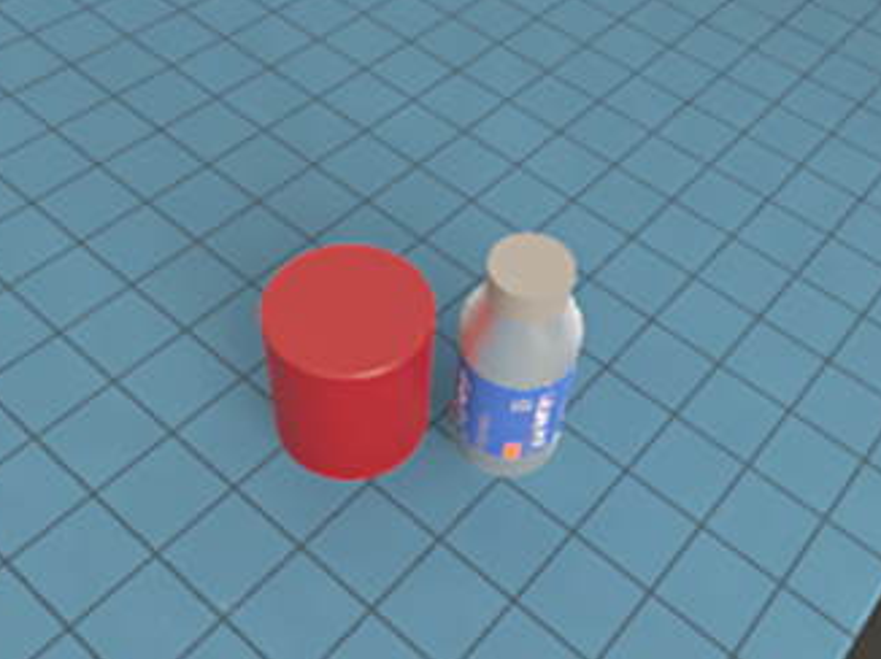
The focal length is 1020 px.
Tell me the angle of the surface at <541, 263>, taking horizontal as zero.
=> 0°.
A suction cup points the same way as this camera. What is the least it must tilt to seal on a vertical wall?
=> 52°.
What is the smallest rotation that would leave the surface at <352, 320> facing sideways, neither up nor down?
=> 90°.
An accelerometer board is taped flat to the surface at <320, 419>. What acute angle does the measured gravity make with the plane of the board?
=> 0°.
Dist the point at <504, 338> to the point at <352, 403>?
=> 5.9 centimeters.
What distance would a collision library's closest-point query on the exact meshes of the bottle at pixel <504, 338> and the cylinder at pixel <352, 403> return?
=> 1.0 centimeters.
